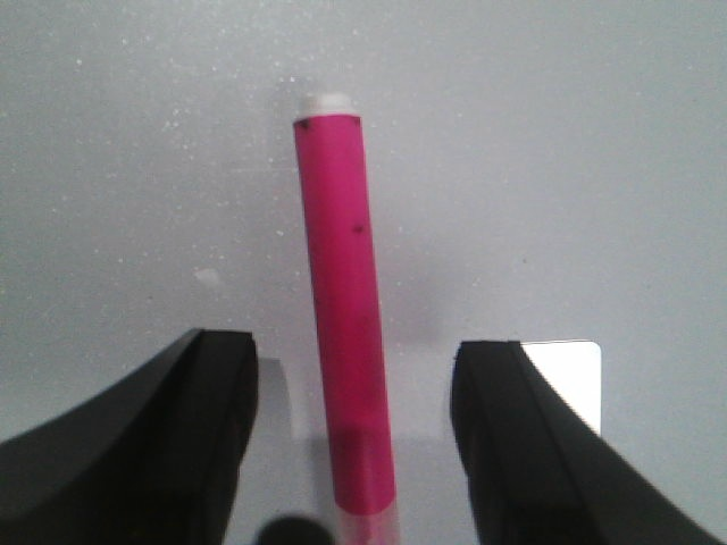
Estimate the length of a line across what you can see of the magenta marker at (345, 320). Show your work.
Actual span: about 1.5 cm
Edge pixels: (317, 324), (379, 317)
Apparent span = sqrt((379 - 317)^2 + (324 - 317)^2) = 62 px
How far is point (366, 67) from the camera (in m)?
0.136
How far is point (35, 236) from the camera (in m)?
0.134
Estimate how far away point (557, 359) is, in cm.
14.7
